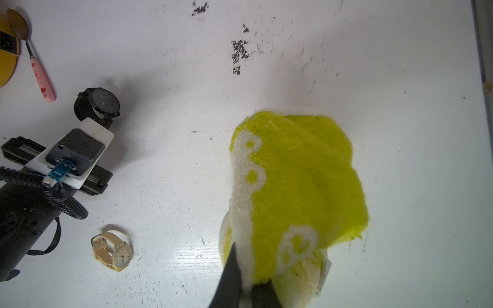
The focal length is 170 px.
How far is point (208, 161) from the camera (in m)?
0.269
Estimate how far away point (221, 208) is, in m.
0.267
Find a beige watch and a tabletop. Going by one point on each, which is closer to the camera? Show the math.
Beige watch: at (114, 251), depth: about 27.4 cm
Tabletop: at (400, 160), depth: about 22.1 cm
Depths: 22.1 < 27.4
Closer to the camera: tabletop
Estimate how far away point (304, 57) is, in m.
0.240
